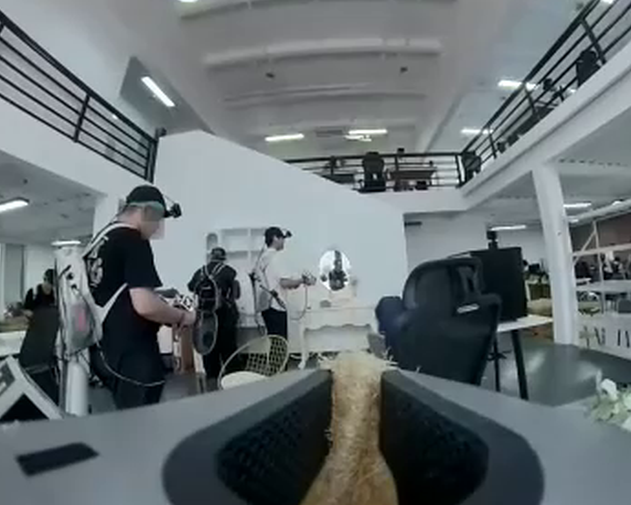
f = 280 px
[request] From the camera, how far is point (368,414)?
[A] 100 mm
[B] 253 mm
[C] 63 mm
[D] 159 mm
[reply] A
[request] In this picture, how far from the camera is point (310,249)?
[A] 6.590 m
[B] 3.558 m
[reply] B
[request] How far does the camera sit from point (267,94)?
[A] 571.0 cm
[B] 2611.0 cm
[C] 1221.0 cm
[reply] A
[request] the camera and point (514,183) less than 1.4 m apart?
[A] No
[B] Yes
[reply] A
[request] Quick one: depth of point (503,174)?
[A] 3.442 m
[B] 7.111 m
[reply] A
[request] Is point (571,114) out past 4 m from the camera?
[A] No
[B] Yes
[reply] A
